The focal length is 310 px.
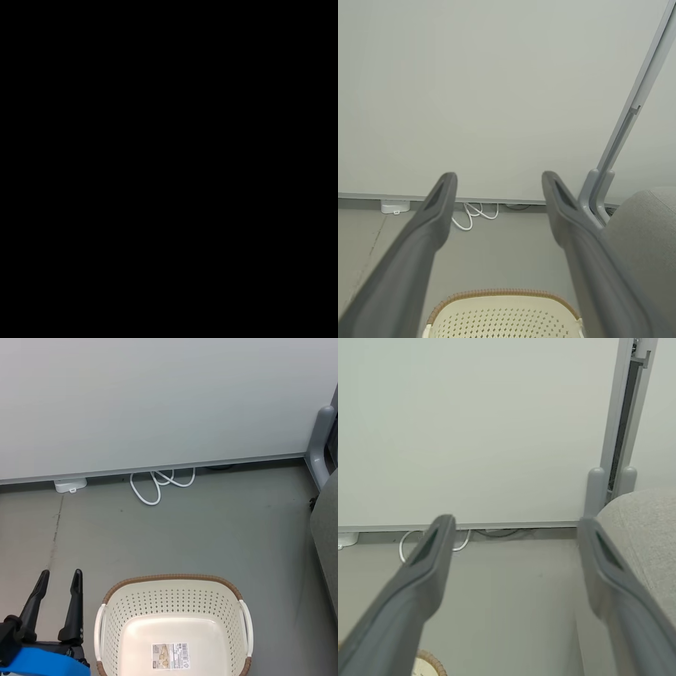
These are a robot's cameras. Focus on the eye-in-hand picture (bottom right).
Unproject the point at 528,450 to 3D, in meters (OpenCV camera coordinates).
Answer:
(0.052, -0.133, 0.730)

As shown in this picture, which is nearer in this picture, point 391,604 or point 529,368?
point 391,604

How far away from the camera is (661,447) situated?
725 millimetres

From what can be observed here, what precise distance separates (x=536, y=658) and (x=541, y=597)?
0.506 feet

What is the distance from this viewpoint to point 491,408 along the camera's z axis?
2.214ft

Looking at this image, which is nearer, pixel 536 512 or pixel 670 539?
pixel 670 539

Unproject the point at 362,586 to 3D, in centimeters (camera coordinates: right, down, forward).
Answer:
(-36.2, 19.8, 77.7)

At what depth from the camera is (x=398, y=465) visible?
2.472 ft

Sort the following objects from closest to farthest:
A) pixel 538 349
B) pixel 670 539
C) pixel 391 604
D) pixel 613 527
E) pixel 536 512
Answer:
pixel 391 604
pixel 670 539
pixel 613 527
pixel 538 349
pixel 536 512

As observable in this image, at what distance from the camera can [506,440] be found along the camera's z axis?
0.72 m

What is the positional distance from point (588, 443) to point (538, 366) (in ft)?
0.69

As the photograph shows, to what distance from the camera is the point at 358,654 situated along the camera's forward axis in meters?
0.06

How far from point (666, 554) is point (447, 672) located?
1.538 ft

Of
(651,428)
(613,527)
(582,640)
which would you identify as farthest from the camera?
(651,428)

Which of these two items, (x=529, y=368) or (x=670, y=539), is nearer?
(x=670, y=539)

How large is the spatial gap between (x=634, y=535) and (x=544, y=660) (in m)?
0.36

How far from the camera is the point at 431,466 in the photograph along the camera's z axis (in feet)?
2.47

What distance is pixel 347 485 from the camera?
2.568 ft

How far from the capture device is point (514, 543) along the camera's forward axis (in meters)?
0.90

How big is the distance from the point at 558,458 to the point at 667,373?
11.41 inches

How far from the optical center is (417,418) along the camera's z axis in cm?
68.9

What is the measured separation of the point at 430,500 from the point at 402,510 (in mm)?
84

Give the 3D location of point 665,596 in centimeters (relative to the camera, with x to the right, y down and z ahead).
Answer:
(15.6, 8.8, 29.7)
